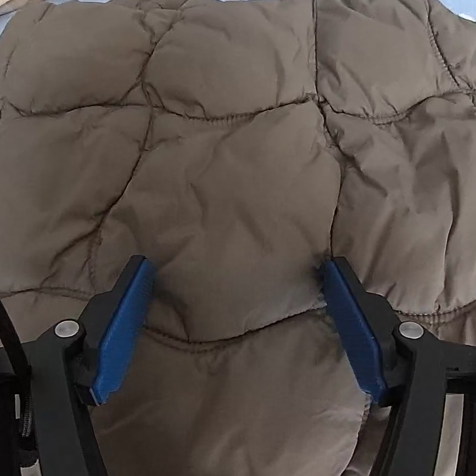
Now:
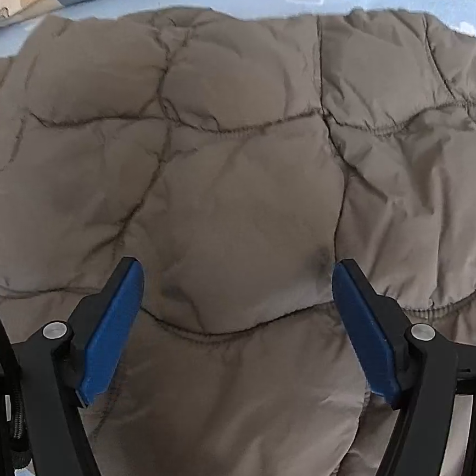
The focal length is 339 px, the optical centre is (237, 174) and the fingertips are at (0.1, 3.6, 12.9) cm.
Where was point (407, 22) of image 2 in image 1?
[408, 4]
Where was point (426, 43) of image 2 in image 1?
[429, 27]
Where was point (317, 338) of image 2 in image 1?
[311, 346]
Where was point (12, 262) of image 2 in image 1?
out of view
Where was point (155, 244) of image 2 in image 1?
[138, 241]
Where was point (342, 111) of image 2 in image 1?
[338, 98]
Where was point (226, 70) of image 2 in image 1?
[214, 53]
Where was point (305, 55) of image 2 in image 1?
[299, 37]
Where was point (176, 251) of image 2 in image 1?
[162, 249]
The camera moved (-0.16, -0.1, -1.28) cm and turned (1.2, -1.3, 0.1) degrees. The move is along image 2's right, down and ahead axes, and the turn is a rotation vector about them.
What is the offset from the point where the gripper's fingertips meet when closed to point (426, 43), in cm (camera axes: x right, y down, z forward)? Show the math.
Match in image 1: (429, 27)
Lens distortion: too large to triangulate
Depth ≈ 16.6 cm
Right of the camera ≈ 11.2 cm
Down from the camera ≈ -7.7 cm
Offset = (right, down, depth) - fingertips = (11.2, -7.7, 16.6) - (0.1, 3.6, 12.9) = (11.1, -11.3, 3.7) cm
If I closed now, would that point be between the fingertips? no
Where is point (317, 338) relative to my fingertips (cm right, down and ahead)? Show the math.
Match in image 1: (311, 346)
Lens distortion: significant, but it mostly cancels in the depth
Corrected for the turn = (311, 346) rotated by (-1.2, 1.3, -0.1) degrees = (320, 356)
Shift in y = 356 - 338 = 18 px
Pixels from centre = 356 - 174 = 182 px
Depth = (focal length * move down - pixels from centre * move ahead) / shift = (339 * (-0.1) - 182 * (-1.28)) / 18 = (-33.9 - (-232.96)) / 18 = 199.06 / 18 = 11.1 cm
Right of the camera ≈ 2.9 cm
Down from the camera ≈ 6.0 cm
Offset = (right, down, depth) - fingertips = (2.9, 6.0, 11.1) - (0.1, 3.6, 12.9) = (2.8, 2.4, -1.8) cm
If I closed now, would that point be between the fingertips? maybe
